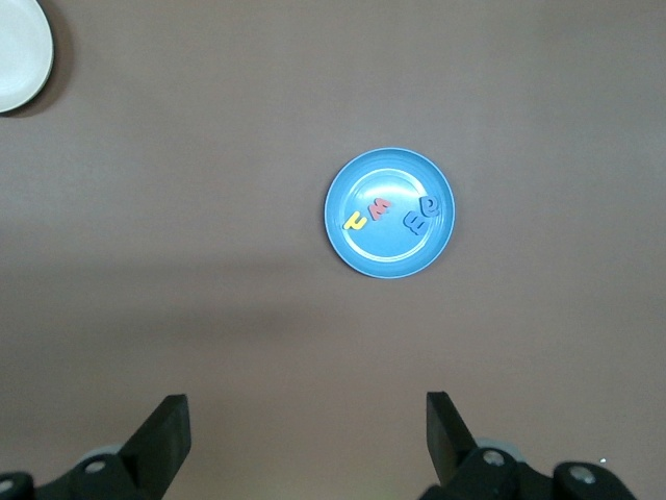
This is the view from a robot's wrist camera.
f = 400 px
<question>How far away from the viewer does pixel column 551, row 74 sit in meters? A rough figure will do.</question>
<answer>0.61 metres</answer>
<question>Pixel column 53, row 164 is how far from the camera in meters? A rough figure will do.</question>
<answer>0.61 metres</answer>
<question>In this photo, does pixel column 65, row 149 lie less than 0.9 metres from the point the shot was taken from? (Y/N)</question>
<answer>Y</answer>
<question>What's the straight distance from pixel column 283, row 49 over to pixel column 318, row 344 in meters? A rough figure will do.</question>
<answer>0.46 metres</answer>
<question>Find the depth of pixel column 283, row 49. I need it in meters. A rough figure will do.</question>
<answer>0.60 metres</answer>
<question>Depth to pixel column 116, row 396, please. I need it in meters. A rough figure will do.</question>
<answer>0.66 metres</answer>
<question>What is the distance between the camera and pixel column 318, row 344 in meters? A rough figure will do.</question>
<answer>0.65 metres</answer>
